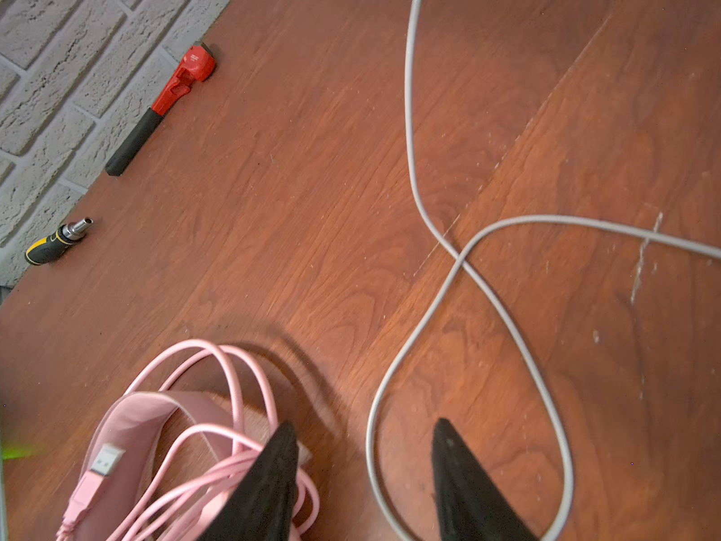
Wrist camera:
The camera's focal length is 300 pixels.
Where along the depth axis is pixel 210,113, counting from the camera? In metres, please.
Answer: Approximately 0.400 metres
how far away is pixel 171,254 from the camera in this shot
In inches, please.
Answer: Approximately 13.5 inches
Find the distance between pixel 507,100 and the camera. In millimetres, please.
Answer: Approximately 230 millimetres
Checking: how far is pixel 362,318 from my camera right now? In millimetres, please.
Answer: Approximately 225 millimetres
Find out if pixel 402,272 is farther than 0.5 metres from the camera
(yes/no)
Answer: No
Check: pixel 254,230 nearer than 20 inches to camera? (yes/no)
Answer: Yes
